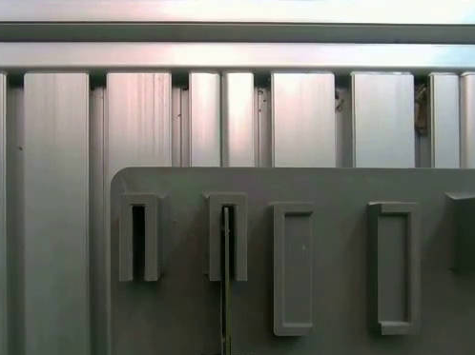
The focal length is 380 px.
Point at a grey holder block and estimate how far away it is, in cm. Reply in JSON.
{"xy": [394, 229], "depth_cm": 16.8}
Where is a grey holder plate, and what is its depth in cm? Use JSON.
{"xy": [356, 311], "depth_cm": 17.6}
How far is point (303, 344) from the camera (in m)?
0.17
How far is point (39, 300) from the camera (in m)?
0.18
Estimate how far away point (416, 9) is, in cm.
18.4
